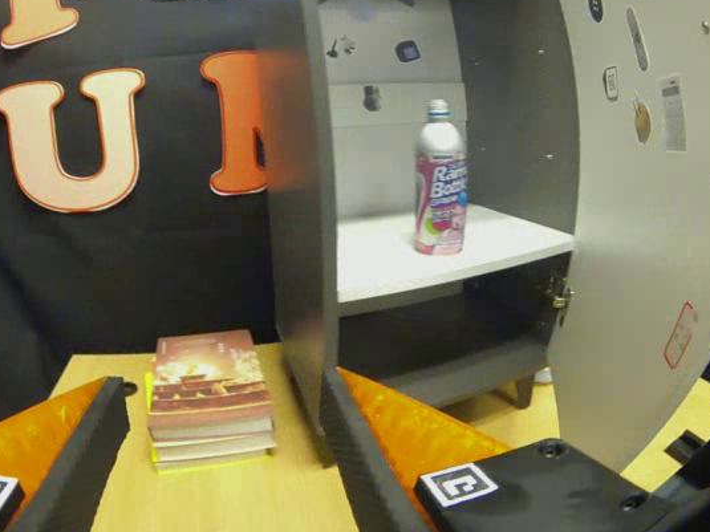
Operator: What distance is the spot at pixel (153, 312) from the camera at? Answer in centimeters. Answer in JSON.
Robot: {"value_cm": 86.3}
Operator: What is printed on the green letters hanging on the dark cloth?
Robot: The letters on the dark cloth are not green; they are orange and pale peach.
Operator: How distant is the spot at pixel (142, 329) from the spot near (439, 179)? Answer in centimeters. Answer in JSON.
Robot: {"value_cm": 73.9}
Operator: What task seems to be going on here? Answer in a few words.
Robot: Moving a bottle in or out of a cabinet
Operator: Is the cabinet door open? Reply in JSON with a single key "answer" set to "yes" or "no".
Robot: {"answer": "yes"}
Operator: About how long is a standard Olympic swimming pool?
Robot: An Olympic swimming pool is 50 metres long.
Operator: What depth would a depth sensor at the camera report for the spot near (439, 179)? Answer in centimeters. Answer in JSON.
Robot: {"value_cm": 49.0}
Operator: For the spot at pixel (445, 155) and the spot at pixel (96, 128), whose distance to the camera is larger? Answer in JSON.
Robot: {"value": "spot at pixel (96, 128)"}
